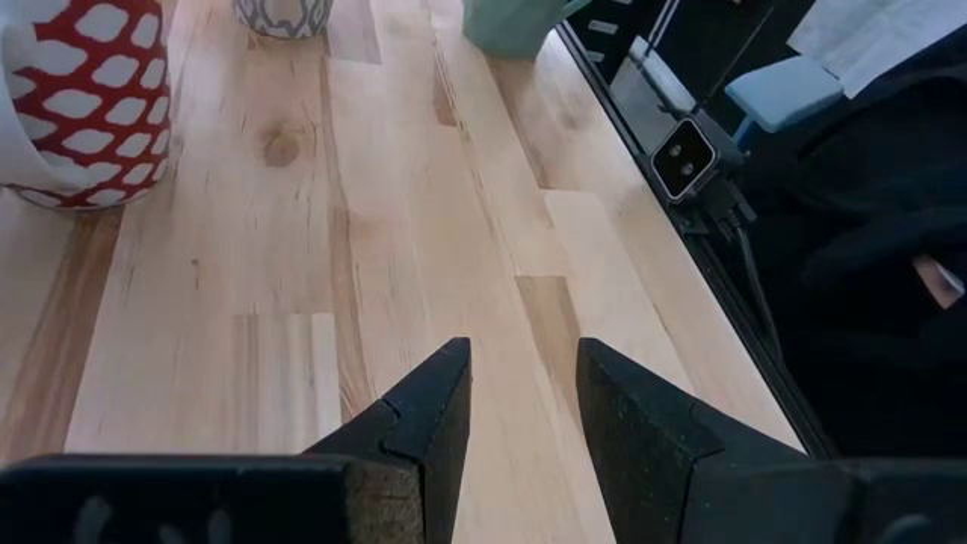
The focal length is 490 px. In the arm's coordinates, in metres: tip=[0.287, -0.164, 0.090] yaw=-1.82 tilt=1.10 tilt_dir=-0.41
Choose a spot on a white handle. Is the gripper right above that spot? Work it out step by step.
White handle: at (27, 171)
Spot straight below the gripper: (435, 500)
Error right in the image ~ -0.150 m
Error up in the image ~ 0.069 m
Image right, in the arm's axes = (cos(yaw), sin(yaw)) = (cos(-1.82), sin(-1.82)) = (-0.247, -0.969)
Image up, in the arm's axes = (-sin(yaw), cos(yaw)) = (0.969, -0.247)
Move = error right * image right + error up * image up = -0.150 * (-0.247, -0.969) + 0.069 * (0.969, -0.247) = (0.104, 0.128) m
New position = tip + move = (0.287, -0.164) + (0.104, 0.128) = (0.391, -0.036) m
Length of the move = sqrt(0.104**2 + 0.128**2) = 0.165 m
Lined up (within 0.02 m)? 0.165 >= 0.02, so no
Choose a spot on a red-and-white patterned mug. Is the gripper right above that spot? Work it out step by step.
Red-and-white patterned mug: at (85, 91)
Spot straight below the gripper: (435, 500)
Error right in the image ~ -0.145 m
Error up in the image ~ 0.099 m
Image right, in the arm's axes = (cos(yaw), sin(yaw)) = (cos(-1.82), sin(-1.82)) = (-0.247, -0.969)
Image up, in the arm's axes = (-sin(yaw), cos(yaw)) = (0.969, -0.247)
Move = error right * image right + error up * image up = -0.145 * (-0.247, -0.969) + 0.099 * (0.969, -0.247) = (0.132, 0.116) m
New position = tip + move = (0.287, -0.164) + (0.132, 0.116) = (0.419, -0.048) m
Length of the move = sqrt(0.132**2 + 0.116**2) = 0.176 m
Lined up (within 0.02 m)? 0.176 >= 0.02, so no
